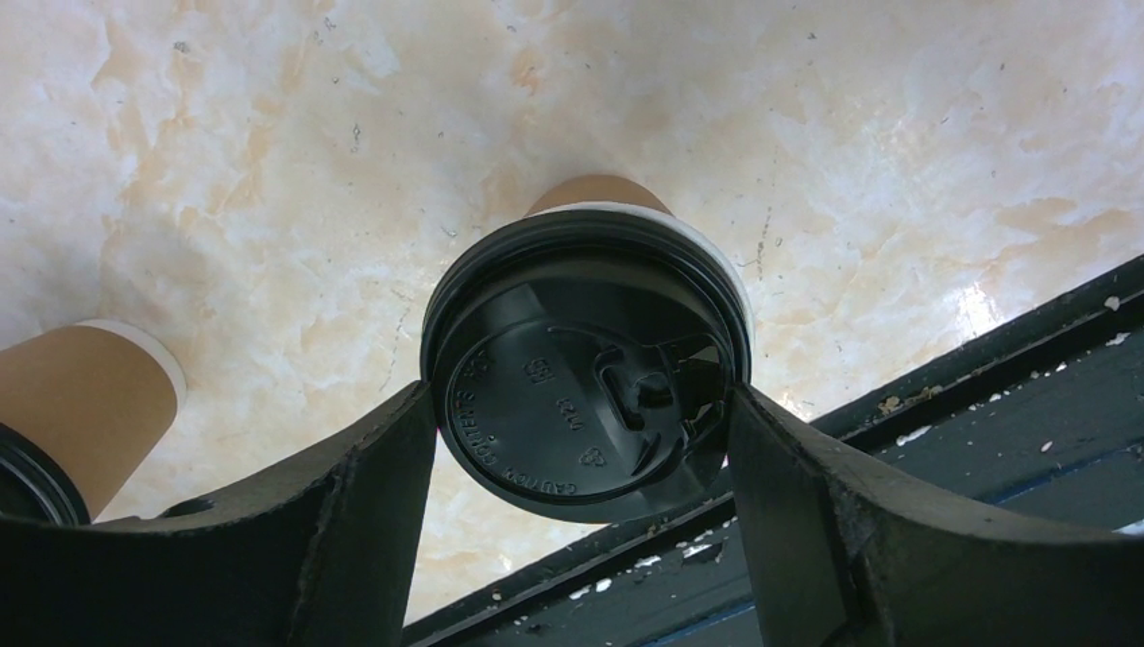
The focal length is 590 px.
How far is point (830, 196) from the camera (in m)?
0.236
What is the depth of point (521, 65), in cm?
21.8
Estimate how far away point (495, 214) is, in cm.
24.4
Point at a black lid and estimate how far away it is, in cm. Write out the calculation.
Pixel: (586, 353)
Edges: (422, 366), (748, 366)
Size in the image = 748 − 422 = 326 px
Physical size ≈ 8.1 cm
Depth = focal length × physical size ÷ size in the image = 590 × 8.1 ÷ 326 = 14.7 cm
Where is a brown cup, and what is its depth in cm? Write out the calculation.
Pixel: (93, 387)
Edges: (36, 337), (147, 452)
Size in the image = √((147 − 36)² + (452 − 337)²) = 160 px
Physical size ≈ 6.6 cm
Depth = focal length × physical size ÷ size in the image = 590 × 6.6 ÷ 160 = 24.3 cm
